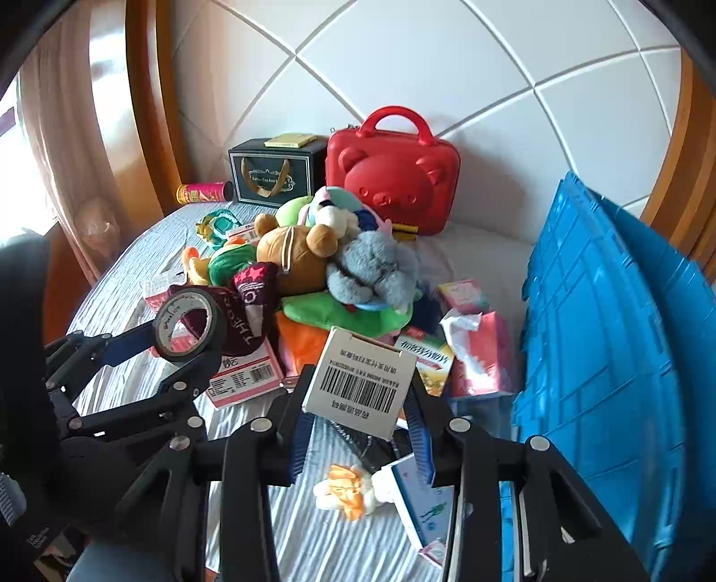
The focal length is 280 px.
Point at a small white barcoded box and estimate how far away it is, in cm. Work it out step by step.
Location: (358, 385)
Edges: (316, 367), (405, 399)
Apparent span = sqrt((405 - 316)^2 + (399 - 367)^2) = 95 px
Physical span: about 2.9 cm
Depth = focal length * physical span / apparent span = 280 * 2.9 / 95 = 8.5 cm
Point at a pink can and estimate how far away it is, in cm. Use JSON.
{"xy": [203, 193], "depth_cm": 73.1}
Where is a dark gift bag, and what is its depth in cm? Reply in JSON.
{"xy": [273, 174], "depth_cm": 64.4}
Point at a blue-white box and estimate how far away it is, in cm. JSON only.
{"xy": [420, 506], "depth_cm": 24.8}
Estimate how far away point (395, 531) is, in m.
0.262
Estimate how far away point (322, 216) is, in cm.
36.2
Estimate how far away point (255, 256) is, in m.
0.447
